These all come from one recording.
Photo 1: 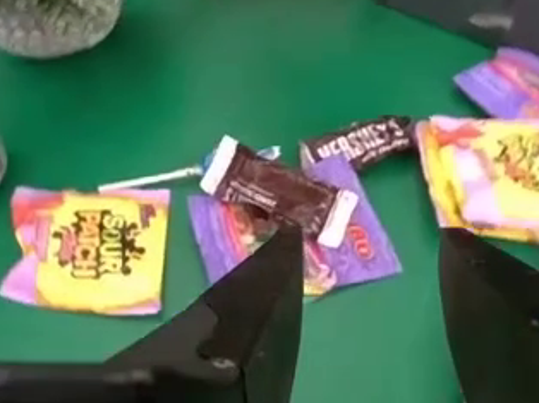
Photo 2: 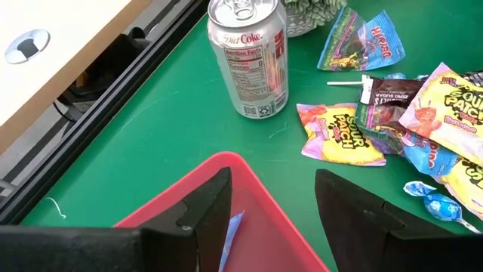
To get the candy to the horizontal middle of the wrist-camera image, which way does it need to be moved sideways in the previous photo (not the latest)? right
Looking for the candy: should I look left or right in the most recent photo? right
